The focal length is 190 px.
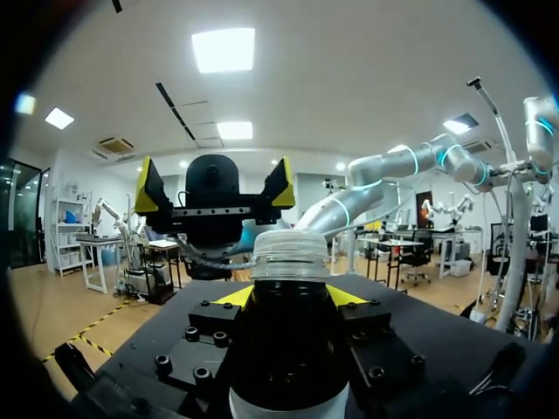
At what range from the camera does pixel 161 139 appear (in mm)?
2421

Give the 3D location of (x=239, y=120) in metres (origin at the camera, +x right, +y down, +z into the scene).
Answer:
(-0.656, -1.339, 2.327)

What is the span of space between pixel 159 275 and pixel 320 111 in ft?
10.355

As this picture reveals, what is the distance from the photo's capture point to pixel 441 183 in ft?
13.672

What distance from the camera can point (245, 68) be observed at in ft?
4.211

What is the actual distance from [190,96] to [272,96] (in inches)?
38.08

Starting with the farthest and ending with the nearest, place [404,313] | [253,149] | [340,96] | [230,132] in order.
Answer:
[253,149]
[230,132]
[340,96]
[404,313]

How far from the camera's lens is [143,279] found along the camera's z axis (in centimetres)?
166.5

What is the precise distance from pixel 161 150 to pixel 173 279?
239.9 cm

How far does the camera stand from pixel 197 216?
0.587 ft

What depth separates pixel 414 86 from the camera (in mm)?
1348

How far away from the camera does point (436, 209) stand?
2998 millimetres

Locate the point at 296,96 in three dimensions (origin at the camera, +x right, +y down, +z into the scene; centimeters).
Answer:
(12.3, -140.4, 186.2)

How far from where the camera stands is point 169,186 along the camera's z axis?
4162mm

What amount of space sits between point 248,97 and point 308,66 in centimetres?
81.1

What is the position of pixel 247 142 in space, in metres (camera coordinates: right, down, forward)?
(-0.677, -1.280, 3.042)

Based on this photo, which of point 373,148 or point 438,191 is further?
point 438,191

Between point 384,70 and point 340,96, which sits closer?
point 384,70

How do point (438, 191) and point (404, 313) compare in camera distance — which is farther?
point (438, 191)

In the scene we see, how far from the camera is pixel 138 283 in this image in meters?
1.654

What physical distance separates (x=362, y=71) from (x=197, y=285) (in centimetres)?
216.6

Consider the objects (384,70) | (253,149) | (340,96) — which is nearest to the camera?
(384,70)

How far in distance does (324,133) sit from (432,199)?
4.529m
